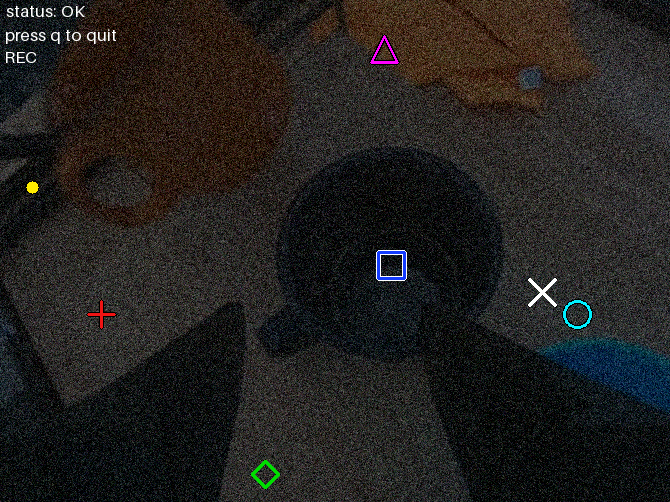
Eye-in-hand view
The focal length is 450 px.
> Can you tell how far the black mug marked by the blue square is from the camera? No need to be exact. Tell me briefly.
Looks like 0.29 m.
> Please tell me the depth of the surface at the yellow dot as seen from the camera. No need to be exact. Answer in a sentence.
Its depth is about 0.56 m.
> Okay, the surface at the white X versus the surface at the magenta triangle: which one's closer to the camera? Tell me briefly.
Going with the surface at the white X.
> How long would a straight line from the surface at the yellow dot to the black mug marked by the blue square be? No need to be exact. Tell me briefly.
~0.52 m
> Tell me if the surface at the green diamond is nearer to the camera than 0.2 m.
no
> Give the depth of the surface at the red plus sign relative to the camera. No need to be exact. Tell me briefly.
0.49 m.
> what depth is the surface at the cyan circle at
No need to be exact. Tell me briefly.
Roughly 0.41 m.
